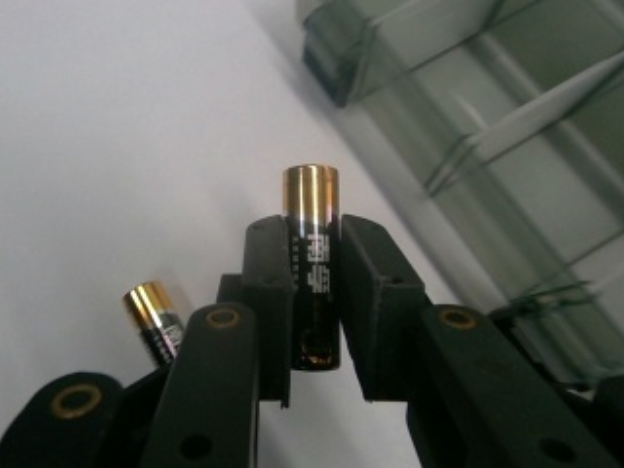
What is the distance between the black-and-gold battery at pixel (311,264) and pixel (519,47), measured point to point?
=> Approx. 0.134 meters.
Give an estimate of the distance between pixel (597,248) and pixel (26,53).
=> Approx. 0.241 meters.
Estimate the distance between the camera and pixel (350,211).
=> Approx. 0.161 meters.
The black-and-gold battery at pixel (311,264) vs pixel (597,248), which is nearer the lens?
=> The black-and-gold battery at pixel (311,264).
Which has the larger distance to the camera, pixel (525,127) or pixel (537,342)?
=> Pixel (525,127).
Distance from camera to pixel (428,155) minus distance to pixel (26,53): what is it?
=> Approx. -0.031 meters.
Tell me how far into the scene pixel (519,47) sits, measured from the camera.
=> Approx. 0.172 meters.
